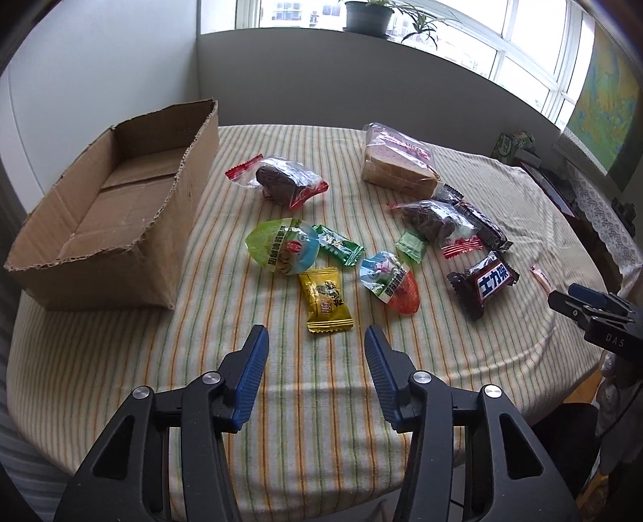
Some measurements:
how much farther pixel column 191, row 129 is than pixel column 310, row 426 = 15 centimeters
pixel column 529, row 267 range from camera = 20 centimeters
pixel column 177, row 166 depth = 24 centimeters
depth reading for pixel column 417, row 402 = 7 centimeters
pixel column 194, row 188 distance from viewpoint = 17 centimeters
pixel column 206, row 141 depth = 19 centimeters
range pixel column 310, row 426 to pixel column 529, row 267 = 27 centimeters
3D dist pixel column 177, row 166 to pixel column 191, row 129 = 7 centimeters
